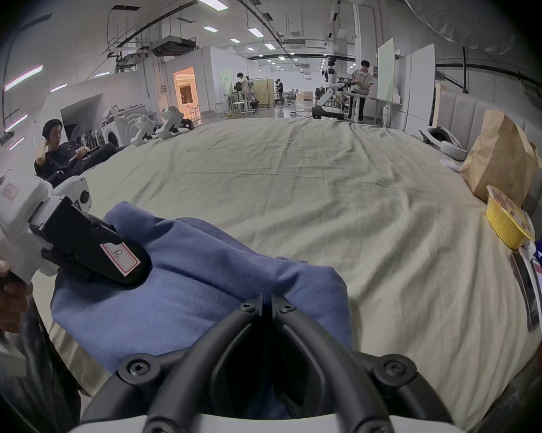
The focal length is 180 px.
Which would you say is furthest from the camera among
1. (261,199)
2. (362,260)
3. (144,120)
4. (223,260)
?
(144,120)

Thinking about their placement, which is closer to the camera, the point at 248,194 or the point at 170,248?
the point at 170,248

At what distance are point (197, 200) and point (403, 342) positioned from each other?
290mm

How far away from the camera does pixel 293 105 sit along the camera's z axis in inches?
219.37

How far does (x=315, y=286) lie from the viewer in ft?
0.376

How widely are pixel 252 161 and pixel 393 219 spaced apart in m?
0.274

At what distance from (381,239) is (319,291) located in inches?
4.42

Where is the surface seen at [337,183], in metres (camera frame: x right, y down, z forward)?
(0.107, -0.054, 0.272)

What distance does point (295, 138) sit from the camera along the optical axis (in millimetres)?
495

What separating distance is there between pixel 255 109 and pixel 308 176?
6.463 m

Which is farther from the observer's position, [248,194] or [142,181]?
[142,181]

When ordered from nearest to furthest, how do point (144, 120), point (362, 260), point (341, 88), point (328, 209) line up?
point (362, 260) → point (328, 209) → point (144, 120) → point (341, 88)

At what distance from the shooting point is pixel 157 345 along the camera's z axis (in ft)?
0.267

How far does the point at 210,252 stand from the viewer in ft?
0.441

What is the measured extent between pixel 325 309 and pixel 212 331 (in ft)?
0.243

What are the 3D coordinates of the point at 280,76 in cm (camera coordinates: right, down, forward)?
(37.6, -506.8, 513.3)

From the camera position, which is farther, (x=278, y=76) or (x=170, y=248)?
(x=278, y=76)

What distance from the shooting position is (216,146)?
1.524 feet

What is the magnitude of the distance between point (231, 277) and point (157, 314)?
0.215 ft

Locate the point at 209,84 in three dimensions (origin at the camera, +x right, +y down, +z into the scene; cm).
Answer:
(-220.9, -491.5, 515.5)

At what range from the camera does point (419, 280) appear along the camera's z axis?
12.9cm

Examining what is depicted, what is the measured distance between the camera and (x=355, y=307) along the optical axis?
0.120 metres

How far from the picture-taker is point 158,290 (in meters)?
0.120
